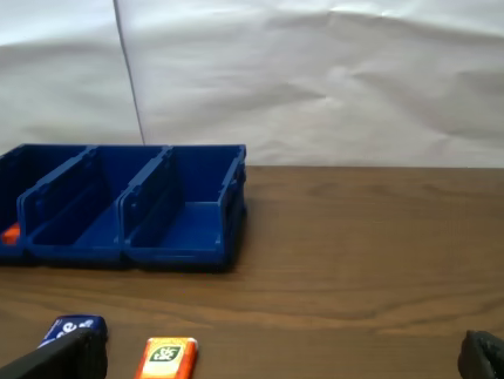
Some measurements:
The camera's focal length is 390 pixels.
What's the straight-line gap from fingertip to the blue three-compartment tray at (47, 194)? Answer in mm. Number only.
382
